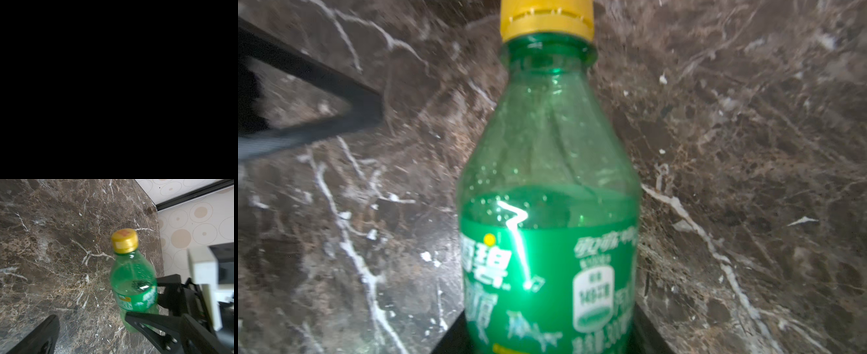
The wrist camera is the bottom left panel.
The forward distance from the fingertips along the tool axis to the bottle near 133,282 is 57mm.
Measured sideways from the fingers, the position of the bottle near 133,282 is 20mm to the right.
